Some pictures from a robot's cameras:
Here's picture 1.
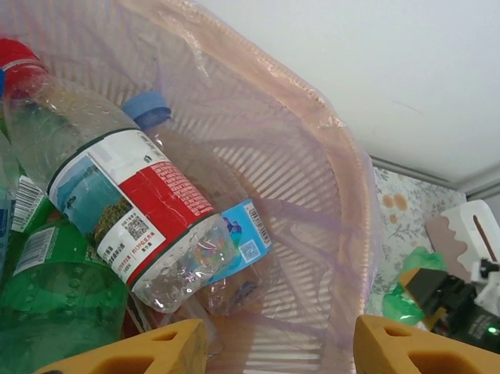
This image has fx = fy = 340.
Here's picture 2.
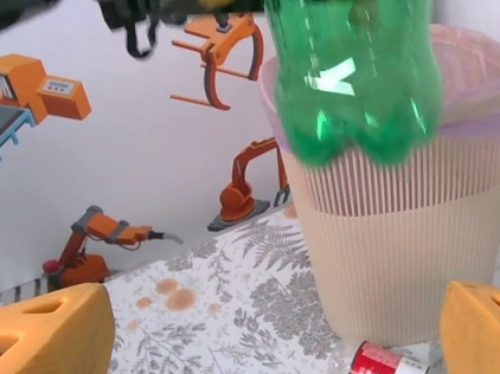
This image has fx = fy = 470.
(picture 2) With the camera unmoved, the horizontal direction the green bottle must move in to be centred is left.
